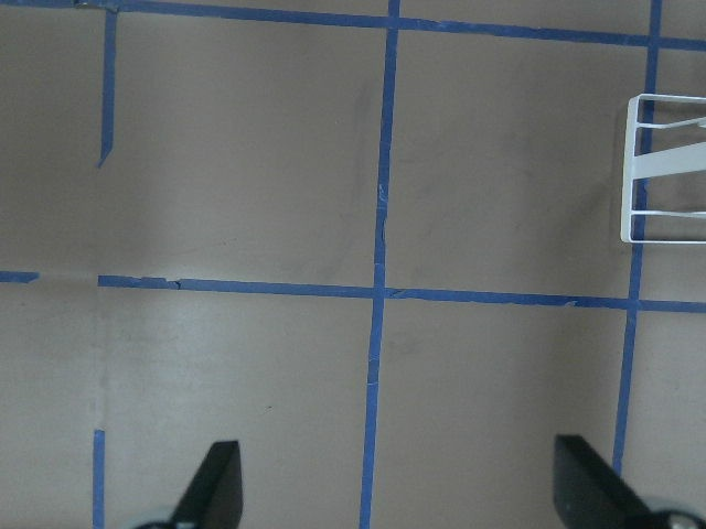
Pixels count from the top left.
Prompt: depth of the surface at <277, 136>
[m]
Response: Depth: 0.453 m.

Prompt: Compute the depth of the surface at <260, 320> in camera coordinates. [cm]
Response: It's 46.5 cm away.

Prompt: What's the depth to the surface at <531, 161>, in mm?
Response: About 464 mm from the camera.

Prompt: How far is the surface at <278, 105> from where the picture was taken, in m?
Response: The depth is 0.451 m.

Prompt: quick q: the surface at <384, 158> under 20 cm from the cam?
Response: No.

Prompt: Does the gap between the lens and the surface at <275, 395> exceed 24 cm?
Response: Yes.

